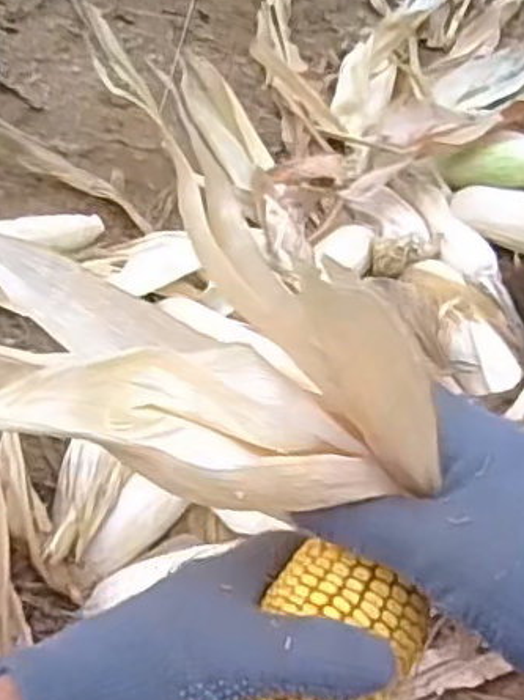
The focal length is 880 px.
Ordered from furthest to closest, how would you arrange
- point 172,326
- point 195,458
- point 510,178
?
point 510,178 → point 172,326 → point 195,458

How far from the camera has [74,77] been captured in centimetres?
110.4

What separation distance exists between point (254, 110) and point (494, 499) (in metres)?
1.000

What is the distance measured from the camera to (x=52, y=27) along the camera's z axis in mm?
1138

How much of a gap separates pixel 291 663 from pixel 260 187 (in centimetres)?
84.0

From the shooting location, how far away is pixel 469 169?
1069mm

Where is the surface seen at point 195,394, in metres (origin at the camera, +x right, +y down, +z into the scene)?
(-0.021, 0.014, 0.277)

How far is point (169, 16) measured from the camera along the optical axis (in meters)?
1.197

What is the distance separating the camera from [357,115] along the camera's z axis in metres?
1.161

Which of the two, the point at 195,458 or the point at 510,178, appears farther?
the point at 510,178

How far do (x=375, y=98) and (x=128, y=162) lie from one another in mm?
356

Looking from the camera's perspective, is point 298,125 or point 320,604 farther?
point 298,125

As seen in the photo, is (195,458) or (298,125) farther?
(298,125)

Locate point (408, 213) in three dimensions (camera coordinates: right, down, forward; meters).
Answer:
(0.176, -0.165, 1.052)

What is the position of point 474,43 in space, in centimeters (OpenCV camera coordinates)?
(33.0, -47.7, 135.1)

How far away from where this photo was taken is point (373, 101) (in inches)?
46.15

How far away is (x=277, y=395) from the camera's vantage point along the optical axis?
0.933 ft

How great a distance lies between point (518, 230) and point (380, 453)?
750mm

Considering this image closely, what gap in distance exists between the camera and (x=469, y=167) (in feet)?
3.506

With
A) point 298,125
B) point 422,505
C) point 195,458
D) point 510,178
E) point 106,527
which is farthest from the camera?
point 298,125

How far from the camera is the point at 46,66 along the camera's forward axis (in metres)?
1.098

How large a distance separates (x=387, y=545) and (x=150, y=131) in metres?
0.832

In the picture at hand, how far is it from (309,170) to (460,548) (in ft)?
2.859
